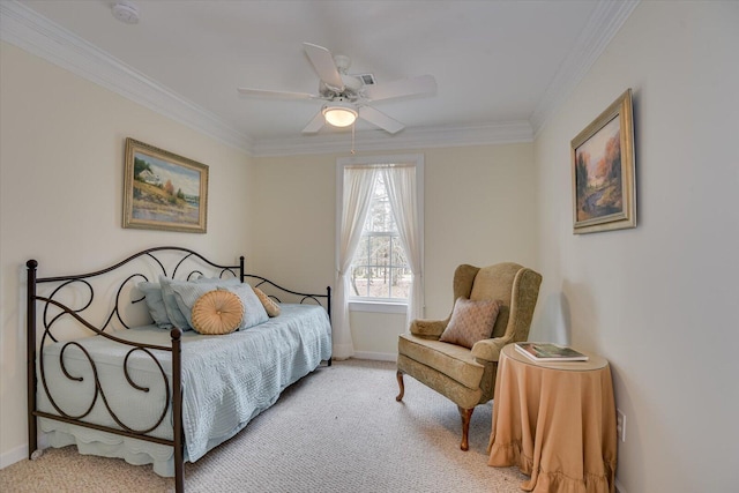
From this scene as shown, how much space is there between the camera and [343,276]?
397 centimetres

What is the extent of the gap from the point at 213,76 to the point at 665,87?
9.07ft

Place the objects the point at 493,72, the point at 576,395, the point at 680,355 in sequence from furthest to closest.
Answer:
the point at 493,72 → the point at 576,395 → the point at 680,355

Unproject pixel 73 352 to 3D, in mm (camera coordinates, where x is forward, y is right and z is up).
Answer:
(2014, -1698, -609)

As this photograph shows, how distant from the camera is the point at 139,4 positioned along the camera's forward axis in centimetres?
187

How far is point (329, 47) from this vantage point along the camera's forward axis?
7.38ft

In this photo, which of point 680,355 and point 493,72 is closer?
point 680,355

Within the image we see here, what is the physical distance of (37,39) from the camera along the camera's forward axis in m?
2.04

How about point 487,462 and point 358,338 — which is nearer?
point 487,462

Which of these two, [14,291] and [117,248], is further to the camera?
[117,248]

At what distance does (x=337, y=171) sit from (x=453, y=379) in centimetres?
260

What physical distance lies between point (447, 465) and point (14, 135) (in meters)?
3.09

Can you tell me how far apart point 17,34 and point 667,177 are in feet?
10.9

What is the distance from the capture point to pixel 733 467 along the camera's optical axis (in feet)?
3.64

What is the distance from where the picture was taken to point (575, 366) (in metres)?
1.75

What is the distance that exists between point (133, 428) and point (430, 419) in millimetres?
1858

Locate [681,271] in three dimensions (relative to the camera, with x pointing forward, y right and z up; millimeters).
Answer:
(1335, 1187, -97)

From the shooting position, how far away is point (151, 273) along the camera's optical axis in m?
2.91

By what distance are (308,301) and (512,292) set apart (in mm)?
2346

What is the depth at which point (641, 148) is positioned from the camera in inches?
62.8

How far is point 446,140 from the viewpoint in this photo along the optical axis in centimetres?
372

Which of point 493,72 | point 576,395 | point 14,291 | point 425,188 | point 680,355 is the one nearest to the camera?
point 680,355

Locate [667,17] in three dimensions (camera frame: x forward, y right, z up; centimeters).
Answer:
(140, 119, 91)
